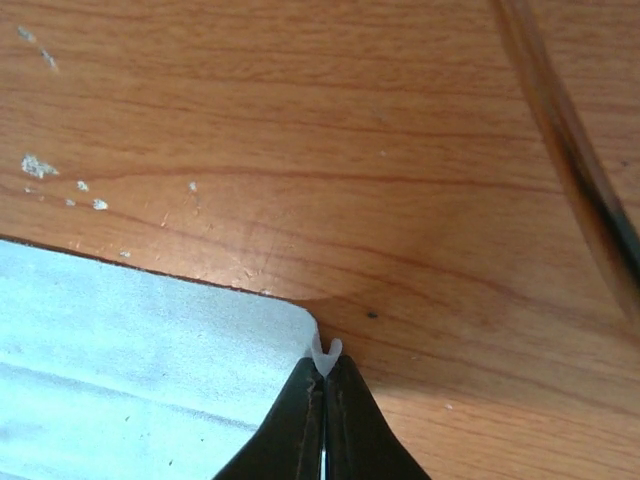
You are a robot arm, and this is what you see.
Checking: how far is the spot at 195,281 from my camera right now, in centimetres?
About 9.3 cm from the camera.

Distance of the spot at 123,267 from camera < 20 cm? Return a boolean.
true

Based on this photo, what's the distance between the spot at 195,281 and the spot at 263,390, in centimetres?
approx 3.3 cm

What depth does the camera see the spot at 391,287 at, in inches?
The depth is 3.4 in.

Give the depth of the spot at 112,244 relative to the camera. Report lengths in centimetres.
Somewhere near 9.3 cm.

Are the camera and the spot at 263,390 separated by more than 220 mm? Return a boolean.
false

